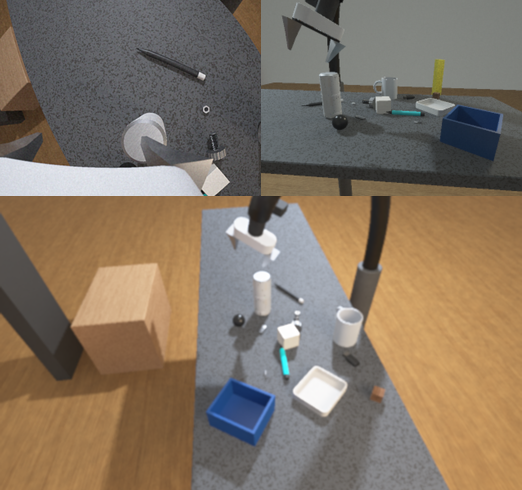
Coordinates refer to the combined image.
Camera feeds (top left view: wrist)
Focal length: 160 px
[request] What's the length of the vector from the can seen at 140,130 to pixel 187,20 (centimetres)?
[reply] As the crow flies, the can seen at 140,130 to pixel 187,20 is 26 cm.
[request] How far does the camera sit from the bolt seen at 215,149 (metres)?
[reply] From the viewpoint of this photo, the bolt seen at 215,149 is 0.26 m away.
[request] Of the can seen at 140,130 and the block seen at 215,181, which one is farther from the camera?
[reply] Of the two, the block seen at 215,181 and the can seen at 140,130, the farther is the block.
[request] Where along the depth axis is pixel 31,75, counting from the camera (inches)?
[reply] The depth of pixel 31,75 is 14 in.
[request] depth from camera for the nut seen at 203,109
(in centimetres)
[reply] Along the camera's viewing axis, the nut seen at 203,109 is 28 cm out.
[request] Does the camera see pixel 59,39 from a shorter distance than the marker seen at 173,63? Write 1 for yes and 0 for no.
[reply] 0
